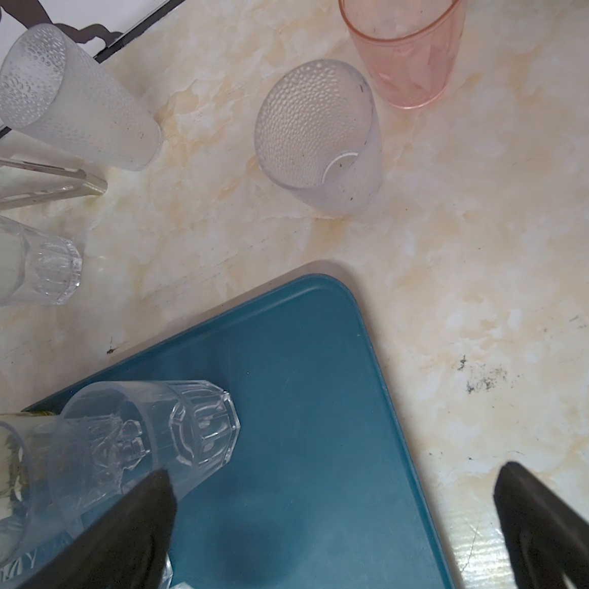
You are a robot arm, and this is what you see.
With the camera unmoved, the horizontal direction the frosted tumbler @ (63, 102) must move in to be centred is right.
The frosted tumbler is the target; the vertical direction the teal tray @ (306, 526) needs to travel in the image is up.
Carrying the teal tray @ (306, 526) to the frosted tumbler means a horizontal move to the left in the frame.
